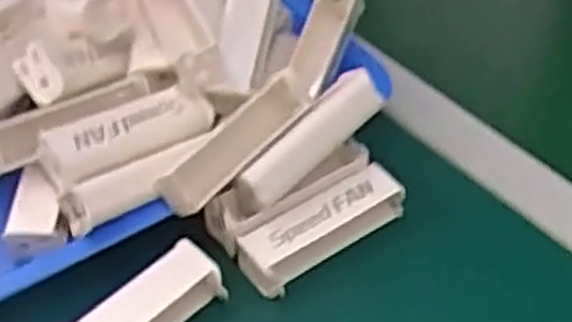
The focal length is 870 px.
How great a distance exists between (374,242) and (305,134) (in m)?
0.082

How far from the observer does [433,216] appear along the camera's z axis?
522mm

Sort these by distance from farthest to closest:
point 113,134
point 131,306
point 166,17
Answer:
1. point 166,17
2. point 113,134
3. point 131,306

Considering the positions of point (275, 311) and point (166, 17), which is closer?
point (275, 311)

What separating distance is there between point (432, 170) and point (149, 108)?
0.579ft

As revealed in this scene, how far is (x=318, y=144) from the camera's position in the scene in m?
0.498

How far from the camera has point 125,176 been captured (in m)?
0.484

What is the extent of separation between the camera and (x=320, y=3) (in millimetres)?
578

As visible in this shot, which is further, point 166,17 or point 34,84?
point 166,17

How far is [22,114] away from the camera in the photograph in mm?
508

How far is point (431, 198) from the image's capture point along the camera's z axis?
0.523 meters

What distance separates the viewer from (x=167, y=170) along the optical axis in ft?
1.579

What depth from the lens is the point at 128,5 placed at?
1.808 ft

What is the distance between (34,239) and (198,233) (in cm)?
9.3

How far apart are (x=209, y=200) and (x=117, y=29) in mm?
130

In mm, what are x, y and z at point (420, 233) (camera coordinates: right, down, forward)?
(81, 44, 520)

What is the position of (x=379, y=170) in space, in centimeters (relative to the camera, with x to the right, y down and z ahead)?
(5.7, 0.6, 52.6)

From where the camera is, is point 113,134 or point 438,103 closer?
point 113,134

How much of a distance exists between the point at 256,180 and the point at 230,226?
31 mm

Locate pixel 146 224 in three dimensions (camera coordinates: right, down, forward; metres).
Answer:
(-0.079, 0.037, 0.498)

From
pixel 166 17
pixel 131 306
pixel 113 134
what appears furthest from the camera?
pixel 166 17

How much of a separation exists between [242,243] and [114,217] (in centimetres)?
7.3

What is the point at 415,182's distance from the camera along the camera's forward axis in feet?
1.727
